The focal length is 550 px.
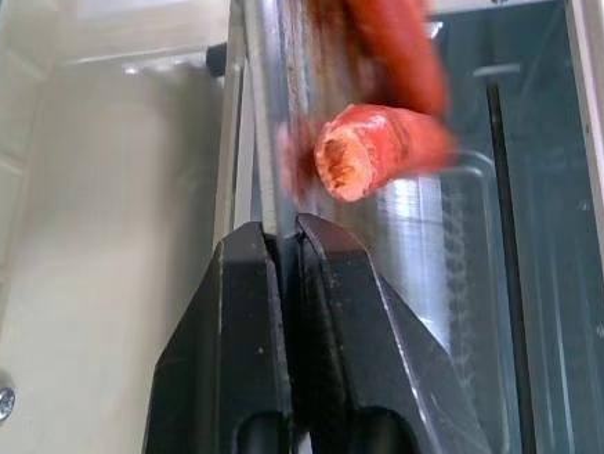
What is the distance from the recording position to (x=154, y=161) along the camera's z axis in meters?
0.270

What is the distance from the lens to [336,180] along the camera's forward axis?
0.335ft

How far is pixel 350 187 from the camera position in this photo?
10.2 cm

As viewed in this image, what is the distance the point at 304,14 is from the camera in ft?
0.373

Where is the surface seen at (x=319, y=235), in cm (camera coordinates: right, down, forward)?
(0.2, 0.1, 8.0)

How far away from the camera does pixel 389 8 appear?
129 mm

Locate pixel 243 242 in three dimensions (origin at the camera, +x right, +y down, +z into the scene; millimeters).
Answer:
(-9, 2, 82)

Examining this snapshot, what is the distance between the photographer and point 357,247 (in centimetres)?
7.7

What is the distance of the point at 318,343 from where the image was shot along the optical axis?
0.228 feet

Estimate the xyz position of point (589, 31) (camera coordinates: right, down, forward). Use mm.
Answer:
(108, -74, 210)

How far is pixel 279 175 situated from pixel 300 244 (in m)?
0.011

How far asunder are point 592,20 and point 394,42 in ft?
0.388

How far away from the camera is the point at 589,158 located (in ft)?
0.688

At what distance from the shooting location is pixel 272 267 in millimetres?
76

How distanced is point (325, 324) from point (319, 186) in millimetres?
44

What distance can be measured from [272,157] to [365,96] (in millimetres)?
62
